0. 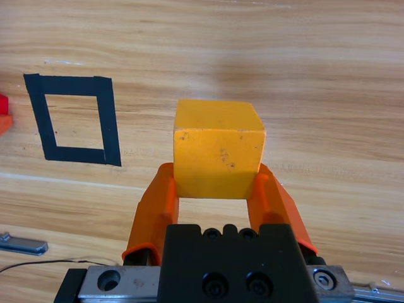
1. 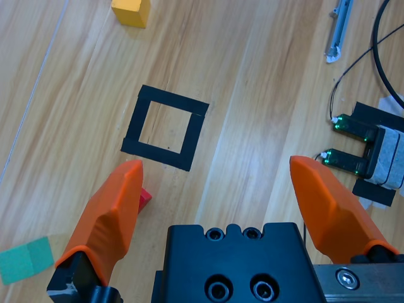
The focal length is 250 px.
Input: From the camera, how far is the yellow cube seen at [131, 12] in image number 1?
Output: Depth: 337mm.
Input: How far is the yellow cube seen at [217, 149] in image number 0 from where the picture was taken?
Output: Depth: 120mm.
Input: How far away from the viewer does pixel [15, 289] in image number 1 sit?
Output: It's 340mm away.
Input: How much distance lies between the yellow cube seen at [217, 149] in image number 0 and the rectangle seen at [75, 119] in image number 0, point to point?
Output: 224mm
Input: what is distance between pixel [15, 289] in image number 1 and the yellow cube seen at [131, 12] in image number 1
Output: Around 415mm.
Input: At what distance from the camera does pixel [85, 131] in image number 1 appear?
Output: Estimated at 359mm.
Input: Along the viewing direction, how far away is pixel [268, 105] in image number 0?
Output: 241mm or so.
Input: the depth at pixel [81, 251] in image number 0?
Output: About 371mm.
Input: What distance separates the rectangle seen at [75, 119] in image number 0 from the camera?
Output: The depth is 280mm.
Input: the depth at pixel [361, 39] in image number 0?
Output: 207mm, roughly.
